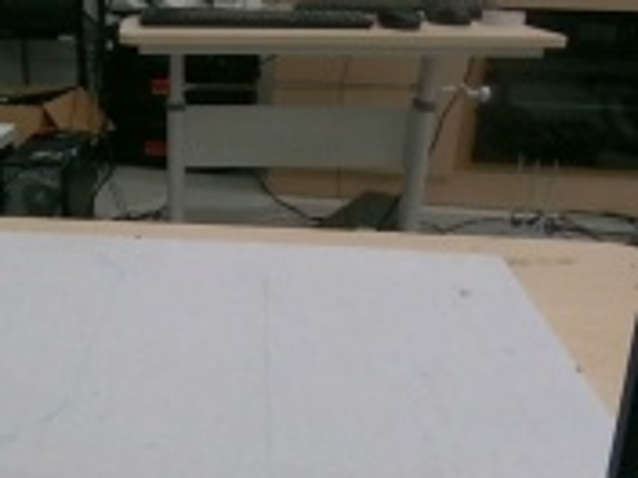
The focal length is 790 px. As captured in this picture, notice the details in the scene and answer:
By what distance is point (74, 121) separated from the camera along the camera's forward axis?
2609mm

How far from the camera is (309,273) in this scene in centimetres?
40.1

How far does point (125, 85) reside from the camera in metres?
2.77

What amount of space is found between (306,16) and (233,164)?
448mm

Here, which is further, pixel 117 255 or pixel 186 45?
pixel 186 45

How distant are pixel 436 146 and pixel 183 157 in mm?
1036

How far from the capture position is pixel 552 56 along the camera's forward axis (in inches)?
99.93

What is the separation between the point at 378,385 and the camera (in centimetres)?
30.2

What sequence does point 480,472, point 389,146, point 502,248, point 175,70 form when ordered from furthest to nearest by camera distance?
1. point 389,146
2. point 175,70
3. point 502,248
4. point 480,472

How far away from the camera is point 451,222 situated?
255.3 centimetres

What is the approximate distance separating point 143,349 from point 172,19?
1.28m

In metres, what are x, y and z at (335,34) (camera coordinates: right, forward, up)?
(0.020, 1.420, 0.350)

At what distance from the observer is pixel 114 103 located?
2791 millimetres

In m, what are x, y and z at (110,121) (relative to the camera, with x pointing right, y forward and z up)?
(-0.757, 2.815, 0.427)

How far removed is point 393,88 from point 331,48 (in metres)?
1.17

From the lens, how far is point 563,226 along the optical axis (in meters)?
2.58

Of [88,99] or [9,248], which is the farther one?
[88,99]

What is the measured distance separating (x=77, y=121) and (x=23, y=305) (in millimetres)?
2448

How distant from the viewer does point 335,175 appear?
108.52 inches

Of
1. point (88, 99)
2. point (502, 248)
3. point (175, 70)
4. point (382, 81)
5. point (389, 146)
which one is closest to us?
point (502, 248)

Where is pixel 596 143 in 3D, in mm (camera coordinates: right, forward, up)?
(827, 2613, 284)

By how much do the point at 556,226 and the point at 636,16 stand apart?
0.63 meters

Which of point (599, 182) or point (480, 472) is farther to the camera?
point (599, 182)
